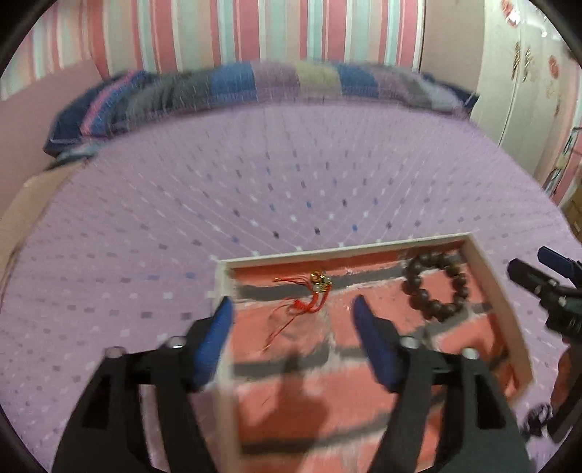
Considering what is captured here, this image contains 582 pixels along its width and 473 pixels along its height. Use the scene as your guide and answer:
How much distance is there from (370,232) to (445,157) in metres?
0.39

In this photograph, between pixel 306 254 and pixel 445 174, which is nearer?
pixel 306 254

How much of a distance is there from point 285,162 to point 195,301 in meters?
0.29

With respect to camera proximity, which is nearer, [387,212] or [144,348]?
[144,348]

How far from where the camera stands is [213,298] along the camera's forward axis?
8.86 inches

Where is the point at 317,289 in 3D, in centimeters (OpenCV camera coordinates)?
(2.6, 5.3, 23.0)

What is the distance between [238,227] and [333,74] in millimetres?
779

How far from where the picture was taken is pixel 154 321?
20.2 cm

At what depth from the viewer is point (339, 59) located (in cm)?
108.1

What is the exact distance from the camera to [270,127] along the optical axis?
53.1 cm

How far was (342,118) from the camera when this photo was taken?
58.8 cm

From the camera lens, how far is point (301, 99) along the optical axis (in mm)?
712

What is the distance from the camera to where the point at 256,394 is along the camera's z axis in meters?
0.16

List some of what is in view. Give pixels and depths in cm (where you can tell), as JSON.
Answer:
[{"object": "red string charm", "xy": [317, 290]}, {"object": "white-rimmed box", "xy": [345, 249], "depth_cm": 23.0}, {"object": "patchwork quilt", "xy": [254, 83], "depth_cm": 67.2}, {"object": "dark wooden bead bracelet", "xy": [434, 287]}, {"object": "pale wardrobe", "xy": [523, 72]}, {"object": "purple dotted bedspread", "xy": [254, 189], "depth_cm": 34.7}]

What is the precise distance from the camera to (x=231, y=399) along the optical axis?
0.479 ft

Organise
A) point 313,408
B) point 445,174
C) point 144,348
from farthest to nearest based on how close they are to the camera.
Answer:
point 445,174, point 144,348, point 313,408

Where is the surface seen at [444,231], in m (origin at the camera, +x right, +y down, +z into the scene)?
(0.238, -0.012, 0.291)

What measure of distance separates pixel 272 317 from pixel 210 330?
0.428 ft
